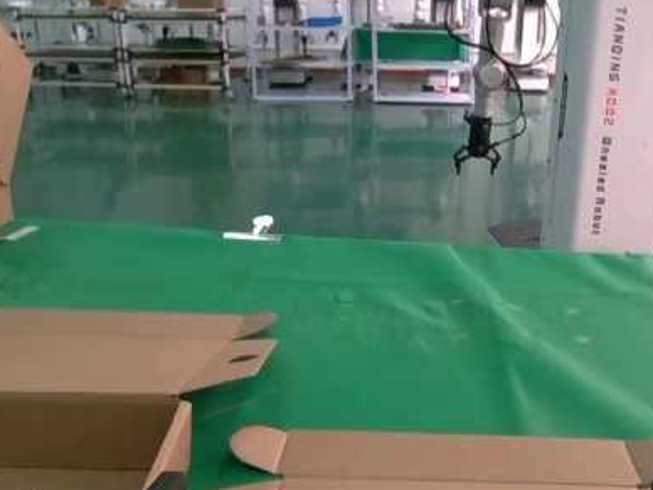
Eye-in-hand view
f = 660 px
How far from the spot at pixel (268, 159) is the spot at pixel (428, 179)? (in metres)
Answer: 1.03 m
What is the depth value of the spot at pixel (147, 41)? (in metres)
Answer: 5.97 m
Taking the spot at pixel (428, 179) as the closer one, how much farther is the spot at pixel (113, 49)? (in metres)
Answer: 2.21 m
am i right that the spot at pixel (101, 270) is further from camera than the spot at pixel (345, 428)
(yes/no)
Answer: Yes
